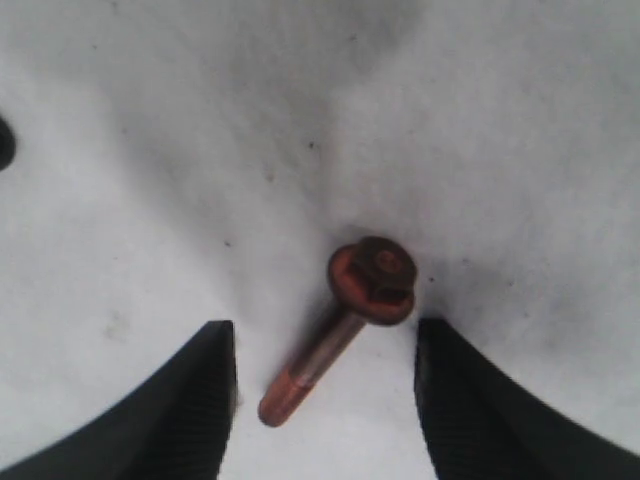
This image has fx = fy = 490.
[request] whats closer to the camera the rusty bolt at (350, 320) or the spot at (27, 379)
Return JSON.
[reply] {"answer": "rusty bolt at (350, 320)"}
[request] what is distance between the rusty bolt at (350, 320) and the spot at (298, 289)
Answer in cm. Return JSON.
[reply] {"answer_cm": 1.8}
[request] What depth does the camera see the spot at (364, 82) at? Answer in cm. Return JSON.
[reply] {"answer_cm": 10.1}
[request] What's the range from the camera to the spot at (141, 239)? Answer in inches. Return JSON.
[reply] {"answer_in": 5.5}
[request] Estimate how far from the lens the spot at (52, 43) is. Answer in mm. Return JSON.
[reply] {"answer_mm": 117}
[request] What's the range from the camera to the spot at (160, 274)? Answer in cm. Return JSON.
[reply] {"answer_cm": 14.5}
